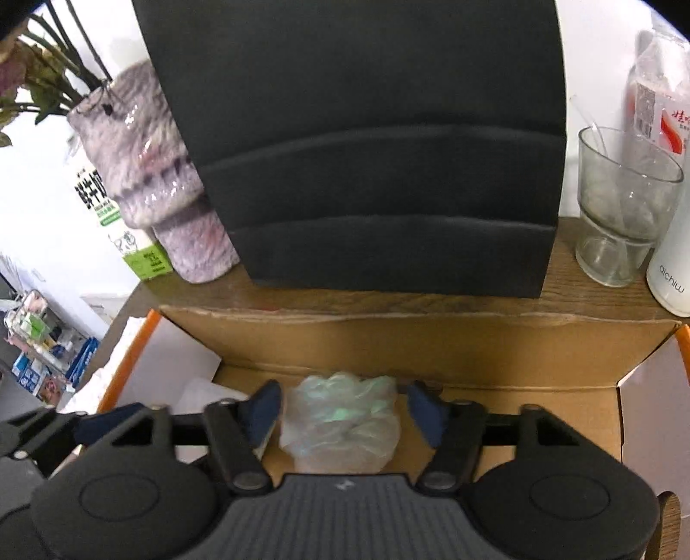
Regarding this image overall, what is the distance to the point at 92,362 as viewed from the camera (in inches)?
12.22

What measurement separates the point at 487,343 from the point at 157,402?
20.9 centimetres

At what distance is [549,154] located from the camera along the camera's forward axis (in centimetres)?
13.2

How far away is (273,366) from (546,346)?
6.88 inches

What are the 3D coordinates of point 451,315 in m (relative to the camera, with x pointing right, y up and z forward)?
(0.047, -0.002, 0.137)

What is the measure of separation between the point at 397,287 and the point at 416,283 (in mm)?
16

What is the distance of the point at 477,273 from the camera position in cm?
21.3

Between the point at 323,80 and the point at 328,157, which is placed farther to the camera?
the point at 328,157

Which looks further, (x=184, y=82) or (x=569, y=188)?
(x=569, y=188)

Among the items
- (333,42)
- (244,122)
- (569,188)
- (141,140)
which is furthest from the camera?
(569,188)

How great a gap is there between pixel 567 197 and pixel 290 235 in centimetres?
25.7

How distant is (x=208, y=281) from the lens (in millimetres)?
333

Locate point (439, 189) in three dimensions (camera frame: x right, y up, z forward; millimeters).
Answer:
(57, 74, 179)

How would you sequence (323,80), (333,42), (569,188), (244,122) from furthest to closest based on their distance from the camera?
(569,188), (244,122), (323,80), (333,42)

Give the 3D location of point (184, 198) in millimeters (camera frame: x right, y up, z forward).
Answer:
(-142, 100, 246)

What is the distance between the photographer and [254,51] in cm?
13.7

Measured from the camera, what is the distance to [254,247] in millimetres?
266

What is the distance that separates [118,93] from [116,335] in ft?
0.932

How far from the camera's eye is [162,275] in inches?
14.92

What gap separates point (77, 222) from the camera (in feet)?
1.669

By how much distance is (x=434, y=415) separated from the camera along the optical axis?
9.8cm

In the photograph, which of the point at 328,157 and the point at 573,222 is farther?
the point at 573,222

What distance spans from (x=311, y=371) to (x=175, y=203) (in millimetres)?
189
